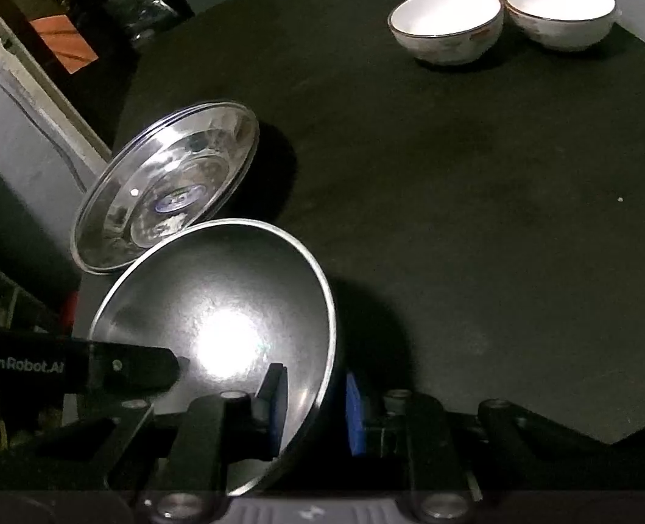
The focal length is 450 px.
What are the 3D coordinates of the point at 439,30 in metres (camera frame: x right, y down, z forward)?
(0.089, -0.175, 0.303)

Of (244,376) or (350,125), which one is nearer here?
(244,376)

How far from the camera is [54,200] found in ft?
3.46

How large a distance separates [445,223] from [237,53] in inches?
13.59

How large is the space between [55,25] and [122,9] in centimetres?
29.5

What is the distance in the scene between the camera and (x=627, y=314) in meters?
0.16

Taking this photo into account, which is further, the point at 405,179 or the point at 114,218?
the point at 114,218

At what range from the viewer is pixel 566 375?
160 millimetres

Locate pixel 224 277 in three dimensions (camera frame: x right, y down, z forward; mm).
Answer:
(-42, 7, 193)

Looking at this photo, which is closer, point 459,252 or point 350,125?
point 459,252

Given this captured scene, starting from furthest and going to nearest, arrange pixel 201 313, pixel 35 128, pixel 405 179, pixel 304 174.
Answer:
1. pixel 35 128
2. pixel 304 174
3. pixel 405 179
4. pixel 201 313

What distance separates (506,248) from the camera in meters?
0.20

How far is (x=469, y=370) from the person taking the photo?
17.8 cm

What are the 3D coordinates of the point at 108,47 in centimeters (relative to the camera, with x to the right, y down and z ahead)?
(-81.8, -82.8, 145.8)

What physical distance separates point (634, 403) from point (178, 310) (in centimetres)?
19.9

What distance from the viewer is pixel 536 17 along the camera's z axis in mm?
243

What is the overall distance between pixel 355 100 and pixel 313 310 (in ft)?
0.67

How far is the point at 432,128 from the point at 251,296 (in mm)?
160

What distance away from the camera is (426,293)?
20.7cm

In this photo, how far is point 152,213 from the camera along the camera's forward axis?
1.028 feet

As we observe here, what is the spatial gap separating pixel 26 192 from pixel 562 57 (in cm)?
121.2

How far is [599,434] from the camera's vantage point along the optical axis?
0.14 m

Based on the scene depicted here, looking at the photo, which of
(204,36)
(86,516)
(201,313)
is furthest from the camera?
(204,36)
